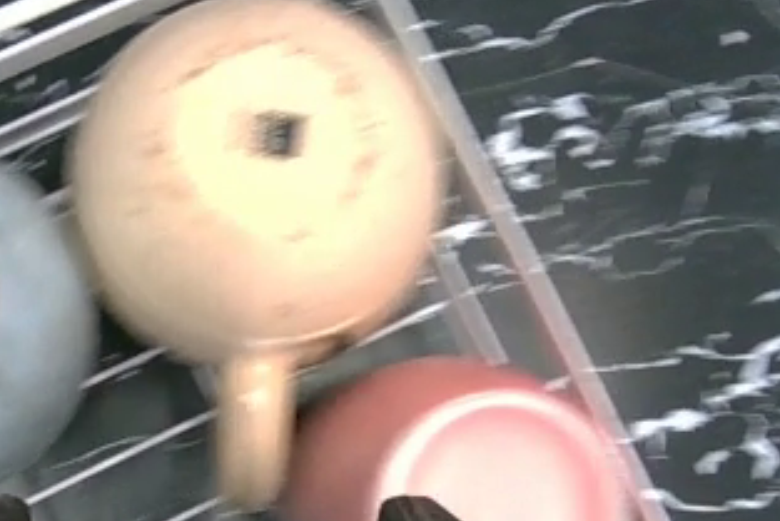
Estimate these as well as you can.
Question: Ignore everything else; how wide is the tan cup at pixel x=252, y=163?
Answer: Somewhere near 9.1 centimeters.

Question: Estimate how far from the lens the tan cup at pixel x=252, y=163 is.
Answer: Around 23.0 centimeters.

